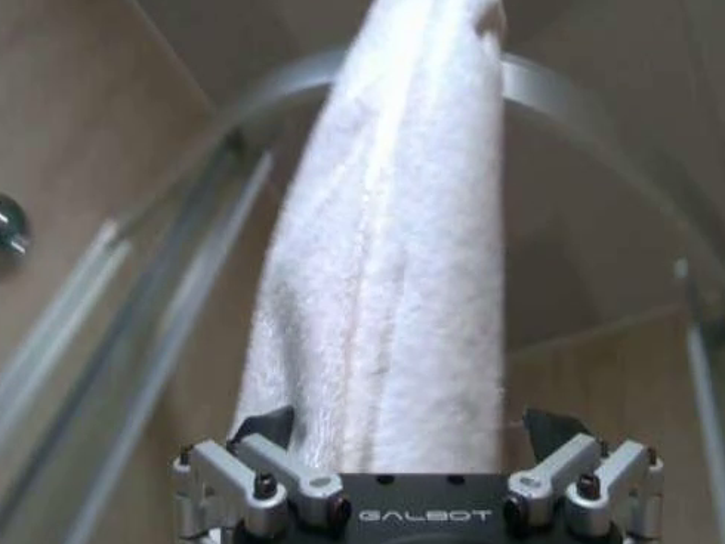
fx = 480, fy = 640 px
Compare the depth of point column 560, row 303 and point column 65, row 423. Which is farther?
Point column 560, row 303.
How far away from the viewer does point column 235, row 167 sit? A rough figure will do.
63 cm.
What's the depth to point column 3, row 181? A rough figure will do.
80 cm.
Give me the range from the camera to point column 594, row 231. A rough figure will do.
96 cm.
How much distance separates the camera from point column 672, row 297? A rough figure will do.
100 cm.
